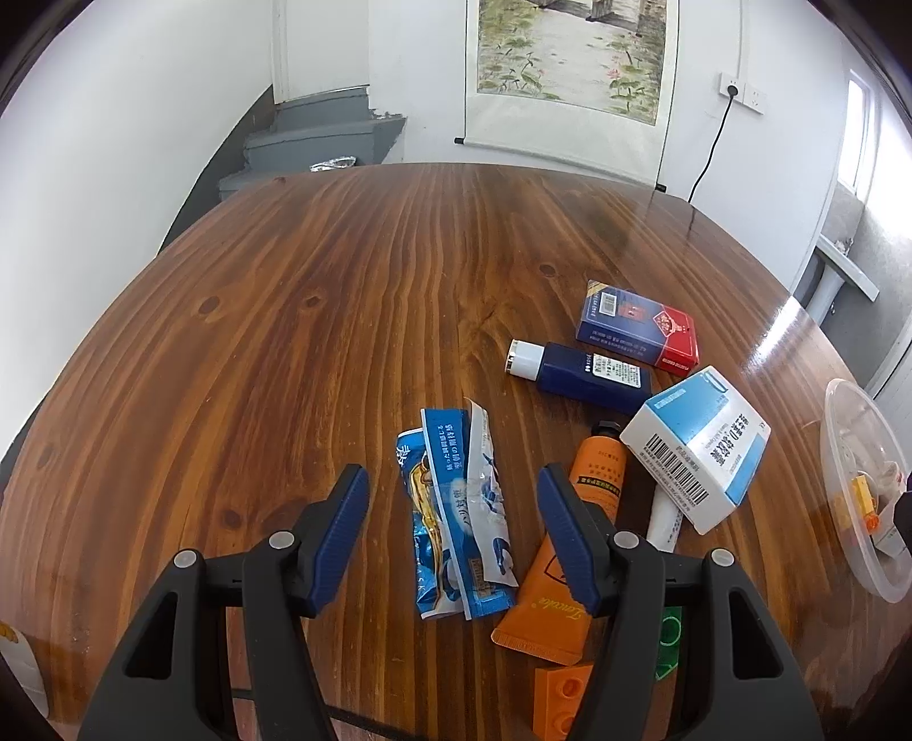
Using top-left origin pixel coordinates, which of the white cap near (524, 358) or the orange tube has the maximum vertical coordinate? the orange tube
If a printer prints this photo starting from its top edge, which of the orange tube or the white cap near (524, 358) gets printed first? the white cap
